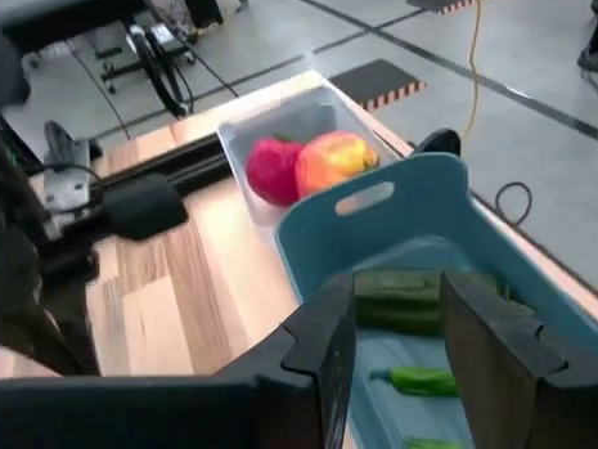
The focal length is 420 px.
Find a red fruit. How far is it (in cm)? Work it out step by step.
Pixel: (273, 155)
Endpoints: (270, 202), (276, 138)
Apparent size = sqrt((276 - 270)^2 + (202 - 138)^2) = 64 px
True size: about 5.8 cm
Depth = focal length * true size / apparent size = 420 * 5.8 / 64 = 38.1 cm
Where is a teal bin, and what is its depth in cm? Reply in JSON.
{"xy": [396, 219], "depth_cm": 33.8}
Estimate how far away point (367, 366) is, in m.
0.283
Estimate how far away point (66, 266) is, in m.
0.236
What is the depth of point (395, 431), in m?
0.249
